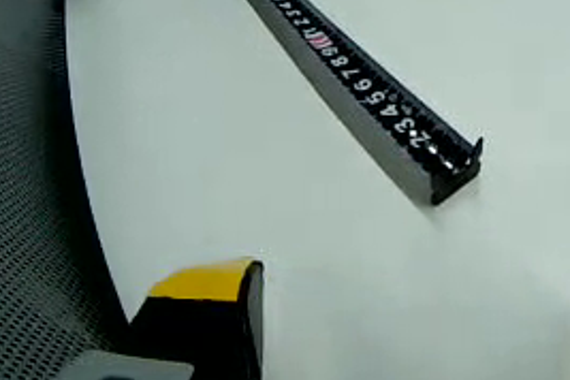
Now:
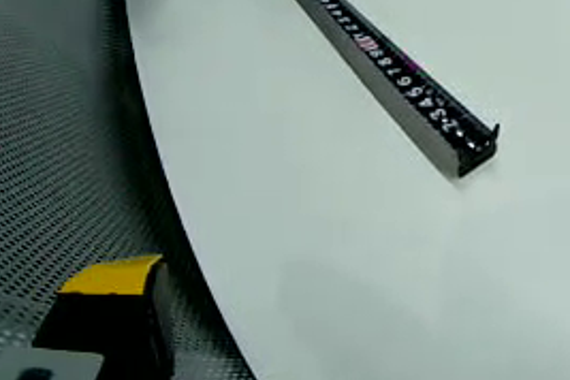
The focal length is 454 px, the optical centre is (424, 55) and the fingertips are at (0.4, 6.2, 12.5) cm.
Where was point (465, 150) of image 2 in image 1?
[440, 173]
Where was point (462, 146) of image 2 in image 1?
[436, 167]
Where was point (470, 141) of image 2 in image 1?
[447, 160]
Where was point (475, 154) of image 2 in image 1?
[452, 177]
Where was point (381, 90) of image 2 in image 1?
[335, 97]
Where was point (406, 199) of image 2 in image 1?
[373, 232]
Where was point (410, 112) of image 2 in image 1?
[371, 123]
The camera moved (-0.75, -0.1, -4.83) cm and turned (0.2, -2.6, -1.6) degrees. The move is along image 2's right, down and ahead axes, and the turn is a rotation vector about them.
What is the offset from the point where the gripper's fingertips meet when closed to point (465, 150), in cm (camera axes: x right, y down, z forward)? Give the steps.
Match in image 1: (440, 173)
Lens distortion: small
Without the rotation = (440, 173) rotated by (-0.2, 2.6, 1.6) degrees = (457, 176)
Parallax in y = 176 - 150 = 26 px
Pixels from centre = 176 - 55 = 121 px
Depth = (focal length * move down - pixels from centre * move ahead) / parallax = (454 * (-0.1) - 121 * (-4.83)) / 26 = (-45.4 - (-584.43)) / 26 = 539.03 / 26 = 20.7 cm
Right of the camera = (x - centre x) * depth / focal length = (465 - 424) * 20.7 / 454 = 1.9 cm
Down from the camera = (y - centre y) * depth / focal length = (150 - 55) * 20.7 / 454 = 4.3 cm
Offset = (right, down, depth) - fingertips = (1.9, 4.3, 20.7) - (0.4, 6.2, 12.5) = (1.5, -1.9, 8.2) cm
Between the fingers? no
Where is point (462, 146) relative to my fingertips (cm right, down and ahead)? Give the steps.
Match in image 1: (436, 167)
Lens distortion: small
Without the rotation = (436, 167) rotated by (-0.2, 2.6, 1.6) degrees = (454, 169)
Parallax in y = 169 - 146 = 23 px
Pixels from centre = 169 - 55 = 114 px
Depth = (focal length * move down - pixels from centre * move ahead) / parallax = (454 * (-0.1) - 114 * (-4.83)) / 23 = (-45.4 - (-550.62)) / 23 = 505.22 / 23 = 22.0 cm
Right of the camera = (x - centre x) * depth / focal length = (462 - 424) * 22.0 / 454 = 1.8 cm
Down from the camera = (y - centre y) * depth / focal length = (146 - 55) * 22.0 / 454 = 4.4 cm
Offset = (right, down, depth) - fingertips = (1.8, 4.4, 22.0) - (0.4, 6.2, 12.5) = (1.4, -1.8, 9.5) cm
Between the fingers? no
